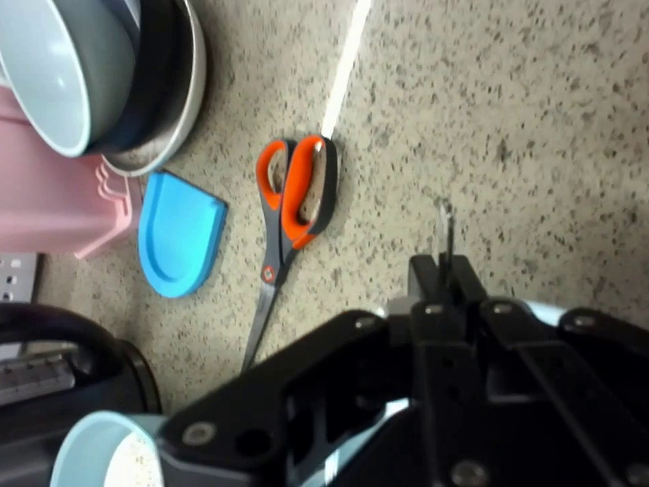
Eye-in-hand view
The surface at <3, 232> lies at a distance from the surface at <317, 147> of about 303 millimeters.
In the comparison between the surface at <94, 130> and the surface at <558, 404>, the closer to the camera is the surface at <558, 404>.
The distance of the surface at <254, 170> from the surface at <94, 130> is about 126 millimeters.
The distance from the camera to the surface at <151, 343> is 496 millimeters.
